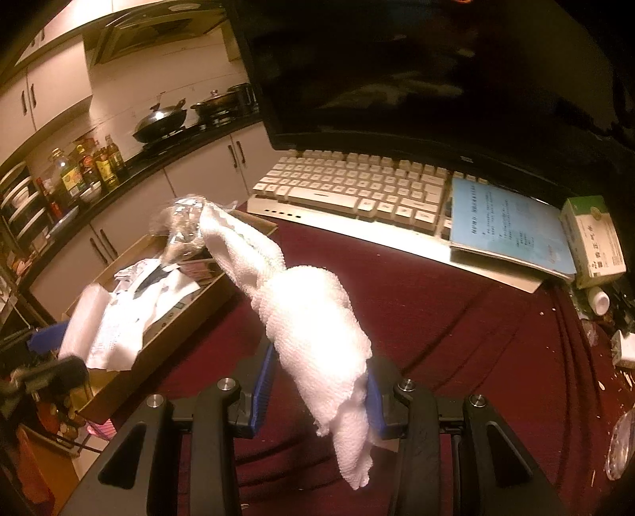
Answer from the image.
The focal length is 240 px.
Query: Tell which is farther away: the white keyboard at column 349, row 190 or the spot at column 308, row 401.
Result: The white keyboard at column 349, row 190.
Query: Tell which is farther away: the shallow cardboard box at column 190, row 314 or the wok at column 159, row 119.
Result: The wok.
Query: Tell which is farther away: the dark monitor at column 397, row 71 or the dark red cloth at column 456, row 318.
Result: The dark monitor.
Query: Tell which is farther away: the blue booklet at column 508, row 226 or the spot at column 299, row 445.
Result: The blue booklet at column 508, row 226.
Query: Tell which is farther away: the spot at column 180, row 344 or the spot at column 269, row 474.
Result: The spot at column 180, row 344.
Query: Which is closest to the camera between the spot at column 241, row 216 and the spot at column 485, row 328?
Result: The spot at column 485, row 328.
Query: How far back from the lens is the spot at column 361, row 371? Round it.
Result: About 8 cm.
